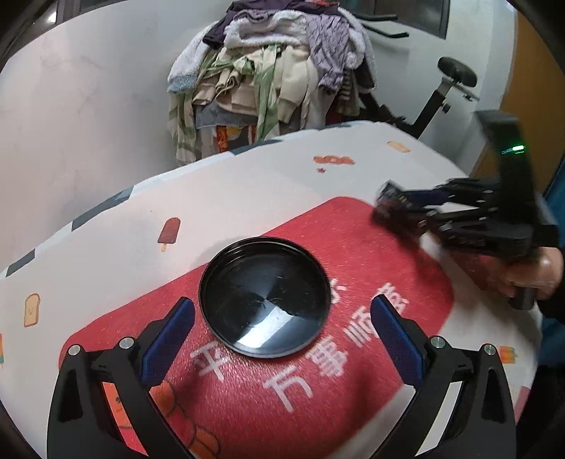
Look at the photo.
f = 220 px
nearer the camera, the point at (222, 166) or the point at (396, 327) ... The point at (396, 327)
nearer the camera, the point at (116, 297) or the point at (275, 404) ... The point at (275, 404)
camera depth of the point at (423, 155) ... 36.4 cm
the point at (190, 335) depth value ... 13.5 cm
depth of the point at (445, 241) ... 13.6 cm
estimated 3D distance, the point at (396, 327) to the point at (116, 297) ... 20.6 cm
